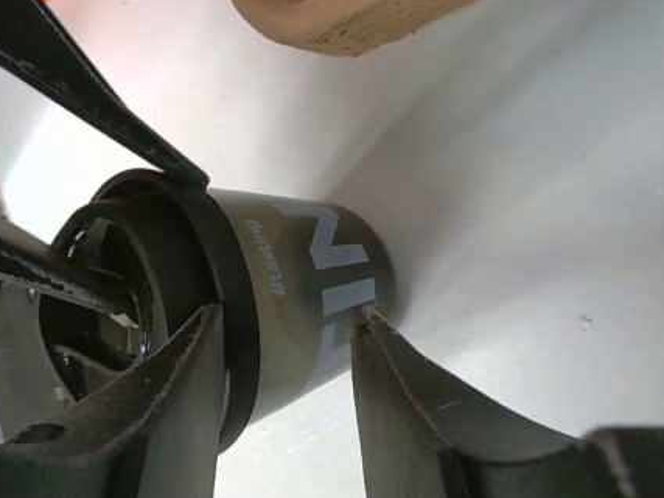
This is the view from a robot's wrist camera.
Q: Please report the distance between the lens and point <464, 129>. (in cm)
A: I'd say 21 centimetres.
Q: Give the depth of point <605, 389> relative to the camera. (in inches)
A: 7 inches.
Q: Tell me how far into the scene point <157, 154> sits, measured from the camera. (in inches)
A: I'd estimate 6 inches.
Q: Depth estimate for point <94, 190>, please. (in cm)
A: Its depth is about 37 centimetres.
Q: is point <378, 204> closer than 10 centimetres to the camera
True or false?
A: False
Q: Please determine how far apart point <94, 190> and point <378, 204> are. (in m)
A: Approximately 0.21 metres.
